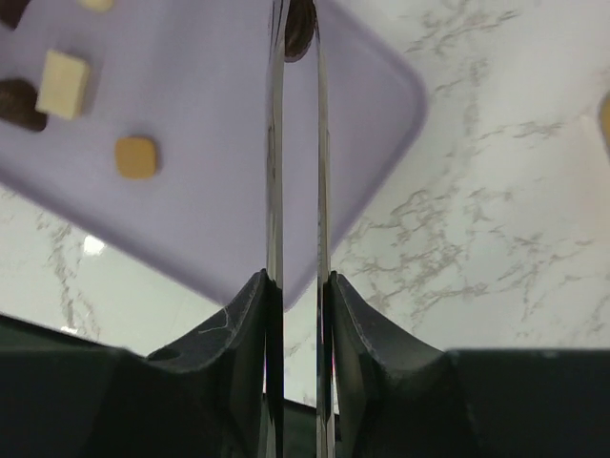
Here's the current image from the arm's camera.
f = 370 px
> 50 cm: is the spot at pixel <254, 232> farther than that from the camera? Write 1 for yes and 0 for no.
0
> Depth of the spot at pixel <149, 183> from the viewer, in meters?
0.264
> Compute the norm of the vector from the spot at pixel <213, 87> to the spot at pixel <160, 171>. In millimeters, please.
69
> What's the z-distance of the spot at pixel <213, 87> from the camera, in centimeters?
25.0
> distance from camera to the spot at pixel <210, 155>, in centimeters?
26.3
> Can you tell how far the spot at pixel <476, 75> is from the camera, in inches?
10.7
